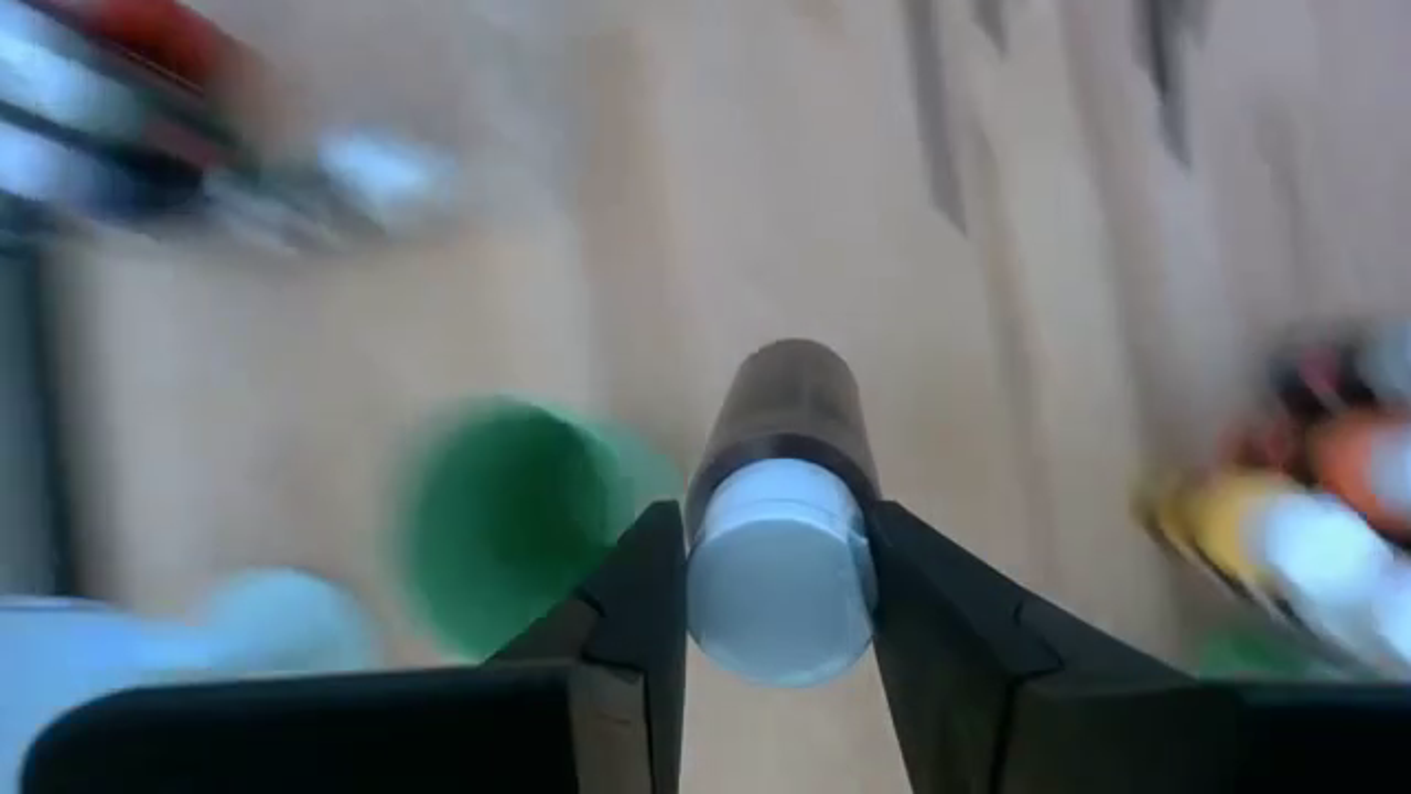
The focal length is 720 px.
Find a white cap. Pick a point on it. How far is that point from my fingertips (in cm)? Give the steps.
Where the fingertips would meet: at (777, 528), depth: about 11.0 cm
White cap: at (781, 592), depth: about 9.3 cm
Forward = object depth - fingertip depth = 9.3 - 11.0 = -1.7 cm
Right of the fingertips: about -0.1 cm
Down from the fingertips: about 0.5 cm
Straight-line distance = sqrt(forward^2 + right^2 + down^2) = sqrt((-1.7)^2 + (-0.1)^2 + 0.5^2) = 1.8 cm
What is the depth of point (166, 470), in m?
0.39
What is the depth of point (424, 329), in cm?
36.2
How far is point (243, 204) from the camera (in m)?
0.38
